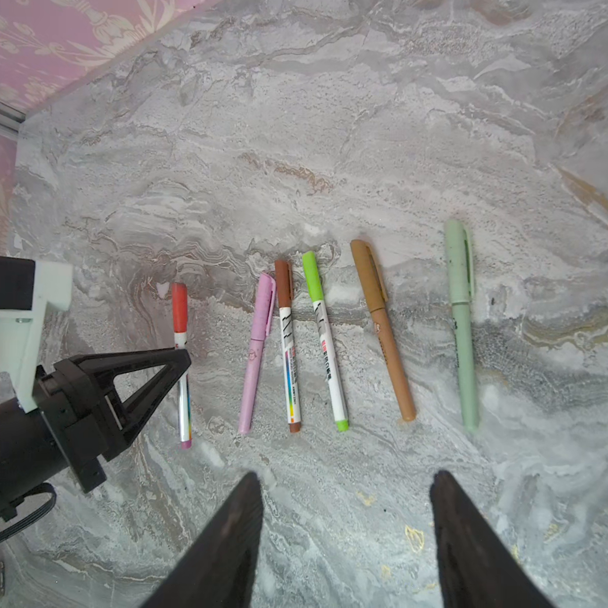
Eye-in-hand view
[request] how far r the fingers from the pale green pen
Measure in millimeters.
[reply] 167 millimetres
